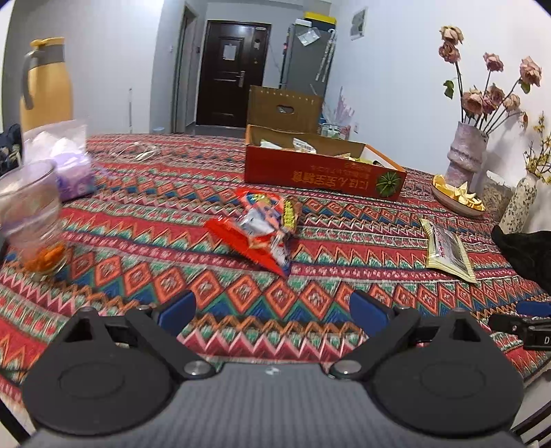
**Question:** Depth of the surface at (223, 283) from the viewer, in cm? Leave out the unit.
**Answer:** 23.7

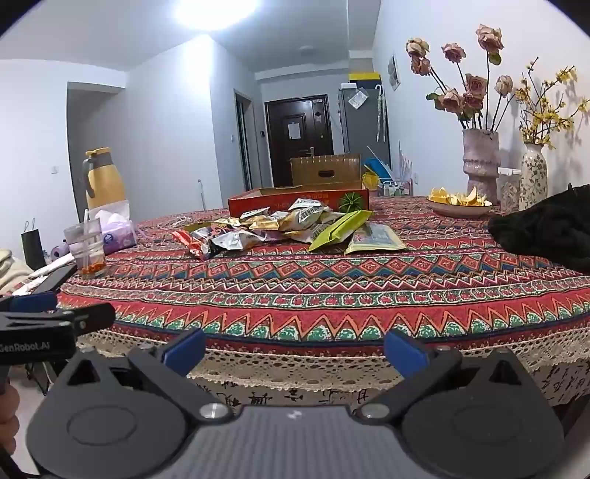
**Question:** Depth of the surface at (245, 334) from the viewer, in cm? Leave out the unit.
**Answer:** 23.0

